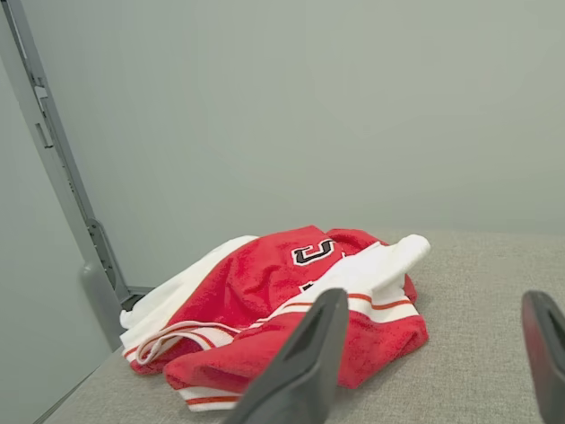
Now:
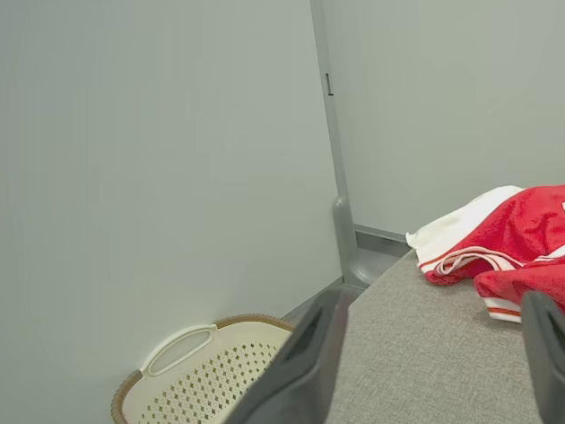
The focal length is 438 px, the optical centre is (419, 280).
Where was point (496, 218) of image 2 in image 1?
[213, 281]
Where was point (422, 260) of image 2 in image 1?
[129, 346]
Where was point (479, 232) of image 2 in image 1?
[194, 301]
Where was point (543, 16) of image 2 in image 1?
[289, 50]
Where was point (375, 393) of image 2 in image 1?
out of view
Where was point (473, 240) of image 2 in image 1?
[186, 312]
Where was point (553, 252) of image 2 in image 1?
[272, 313]
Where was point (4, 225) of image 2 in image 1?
out of view
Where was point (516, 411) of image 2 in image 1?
out of view
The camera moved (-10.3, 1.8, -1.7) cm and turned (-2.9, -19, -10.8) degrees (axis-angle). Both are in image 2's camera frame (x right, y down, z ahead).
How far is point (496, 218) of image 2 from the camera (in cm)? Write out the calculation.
In image 1: (213, 281)
Lens distortion: small
Corrected for the turn = (213, 281) rotated by (2.9, 19, 10.8) degrees = (375, 237)
Disparity in x = 375 - 496 = -121 px
Pixels from centre = 375 - 419 = -44 px
Depth = (focal length * move right - pixels from centre * move ahead) / disparity = (438 * (-10.3) - (-44) * (-1.7)) / (-121) = (-4511.4 - 74.8) / (-121) = -4586.2 / (-121) = 37.9 cm
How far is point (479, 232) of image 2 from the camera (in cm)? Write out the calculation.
In image 1: (194, 301)
Lens distortion: small
Corrected for the turn = (194, 301) rotated by (2.9, 19, 10.8) degrees = (357, 252)
Disparity in x = 357 - 479 = -122 px
Pixels from centre = 357 - 419 = -62 px
Depth = (focal length * move right - pixels from centre * move ahead) / disparity = (438 * (-10.3) - (-62) * (-1.7)) / (-122) = (-4511.4 - 105.4) / (-122) = -4616.8 / (-122) = 37.8 cm
